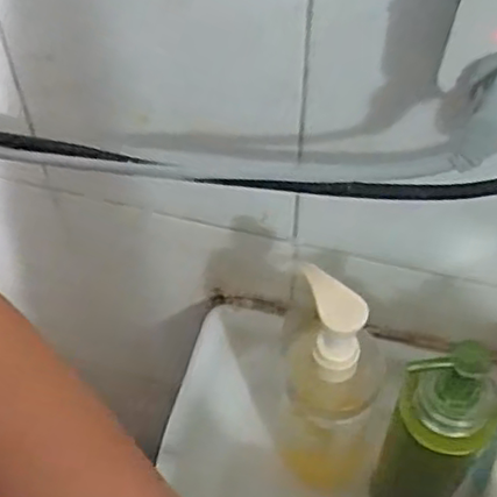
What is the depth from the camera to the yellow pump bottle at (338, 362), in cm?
53.0
